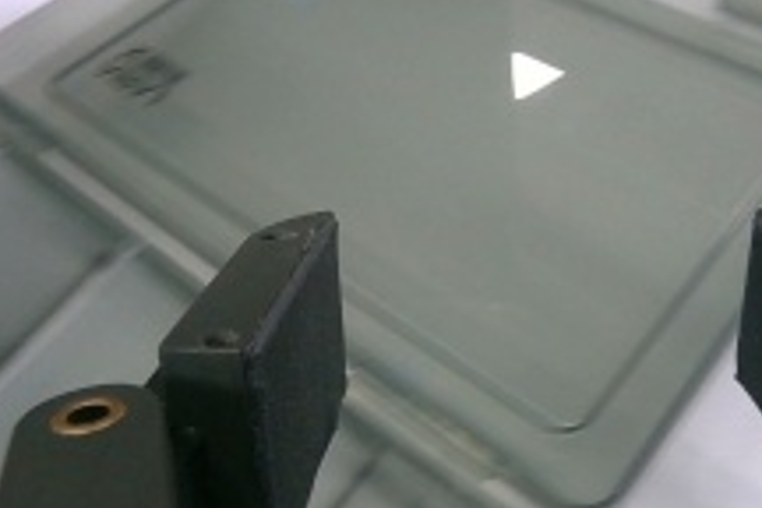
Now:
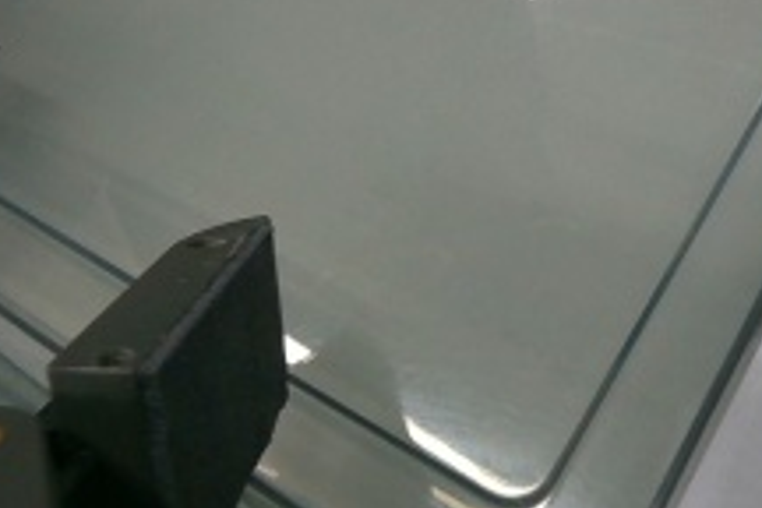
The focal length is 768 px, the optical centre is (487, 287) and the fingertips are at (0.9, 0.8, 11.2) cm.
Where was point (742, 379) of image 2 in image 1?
[701, 388]
